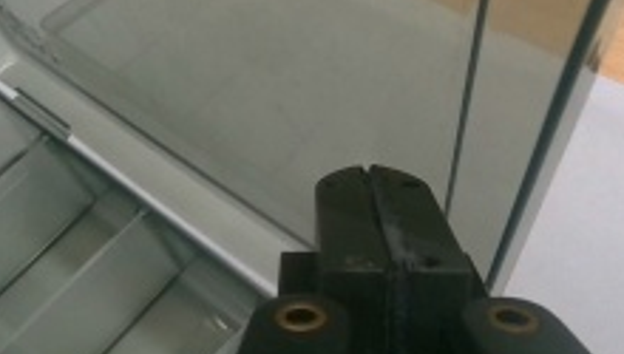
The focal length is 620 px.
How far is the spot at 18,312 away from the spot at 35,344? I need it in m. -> The distance is about 0.051 m.
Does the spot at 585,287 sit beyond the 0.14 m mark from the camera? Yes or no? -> Yes.
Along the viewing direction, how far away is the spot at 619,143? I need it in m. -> Estimated at 0.229 m.
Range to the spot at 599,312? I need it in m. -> Its depth is about 0.195 m.
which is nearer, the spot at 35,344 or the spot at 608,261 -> Going with the spot at 35,344.
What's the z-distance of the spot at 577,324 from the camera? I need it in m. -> 0.193 m.
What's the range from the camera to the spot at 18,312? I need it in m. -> The depth is 0.215 m.
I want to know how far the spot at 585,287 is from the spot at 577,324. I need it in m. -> They're about 0.014 m apart.
